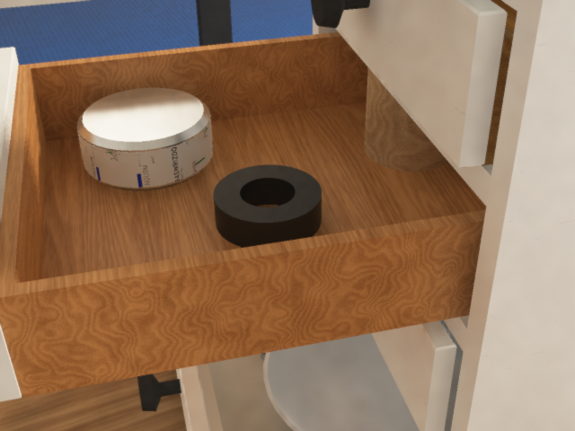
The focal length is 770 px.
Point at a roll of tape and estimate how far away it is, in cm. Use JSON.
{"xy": [267, 190], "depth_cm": 45.9}
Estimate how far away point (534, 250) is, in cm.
33.4
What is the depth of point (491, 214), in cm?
33.0
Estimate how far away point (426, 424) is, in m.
0.420
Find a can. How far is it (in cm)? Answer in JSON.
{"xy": [145, 138], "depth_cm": 46.2}
